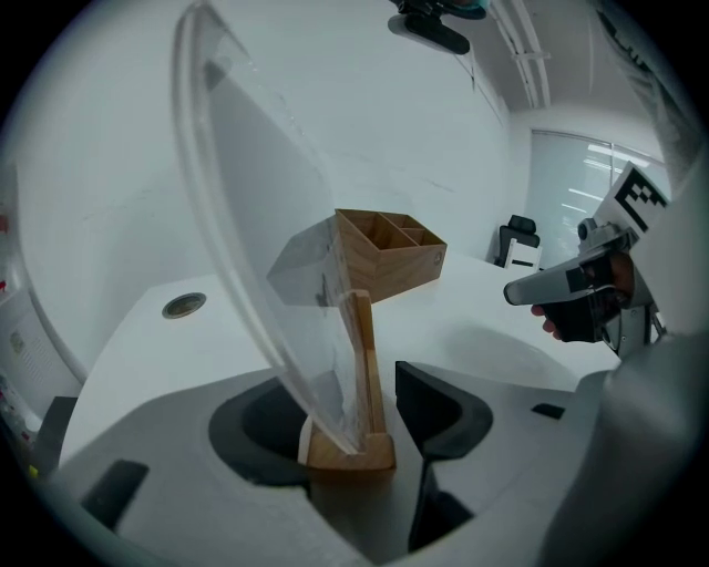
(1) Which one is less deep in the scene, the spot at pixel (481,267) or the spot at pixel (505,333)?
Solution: It looks like the spot at pixel (505,333) is nearer.
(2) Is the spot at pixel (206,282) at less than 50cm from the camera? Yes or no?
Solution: yes
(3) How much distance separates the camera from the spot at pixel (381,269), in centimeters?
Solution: Close to 21.3cm.
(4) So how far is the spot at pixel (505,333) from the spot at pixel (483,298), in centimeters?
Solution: Roughly 10.1cm.
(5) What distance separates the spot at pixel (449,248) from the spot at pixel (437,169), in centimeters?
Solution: My estimate is 55.1cm.
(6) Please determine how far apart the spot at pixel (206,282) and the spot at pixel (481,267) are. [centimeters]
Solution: roughly 70.5cm
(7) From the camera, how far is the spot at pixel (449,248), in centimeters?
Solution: Approximately 108.4cm.
